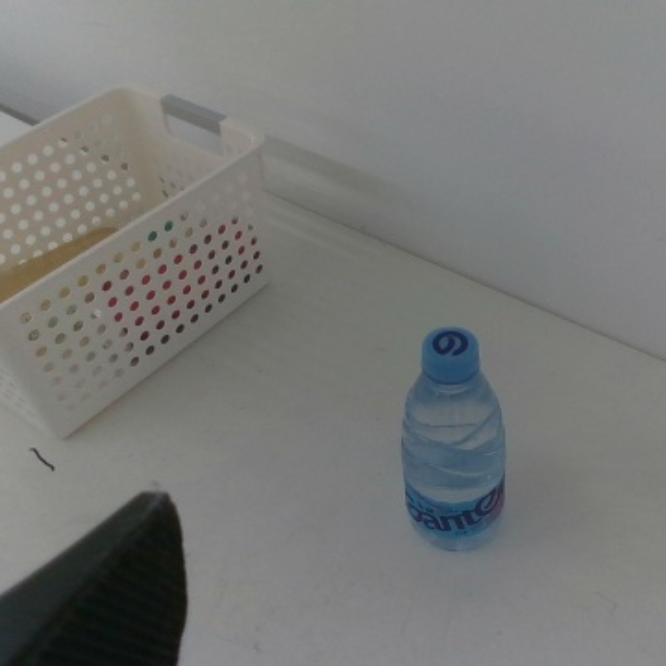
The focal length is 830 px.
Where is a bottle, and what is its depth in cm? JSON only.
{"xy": [452, 444], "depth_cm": 46.7}
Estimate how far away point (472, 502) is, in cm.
49.7
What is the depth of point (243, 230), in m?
0.682
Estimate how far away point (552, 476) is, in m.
0.579
